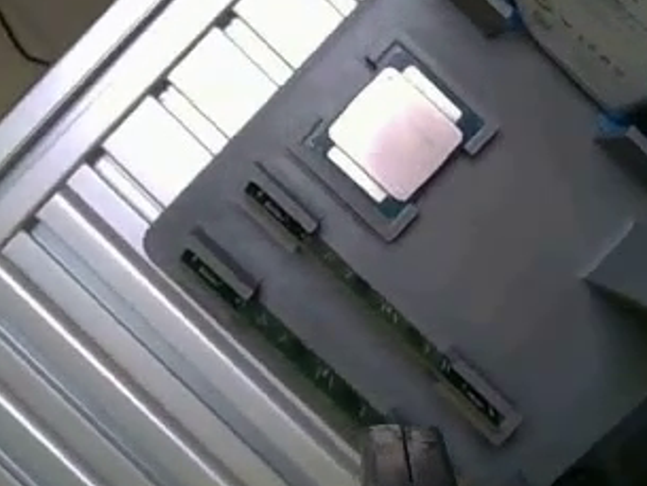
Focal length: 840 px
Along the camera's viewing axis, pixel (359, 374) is 34.6 cm out.
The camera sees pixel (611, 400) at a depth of 34.2 cm.
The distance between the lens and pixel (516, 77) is 33.4 cm.
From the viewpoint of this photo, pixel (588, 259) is 33.9 cm away.
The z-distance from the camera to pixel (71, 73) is 34.5 cm.
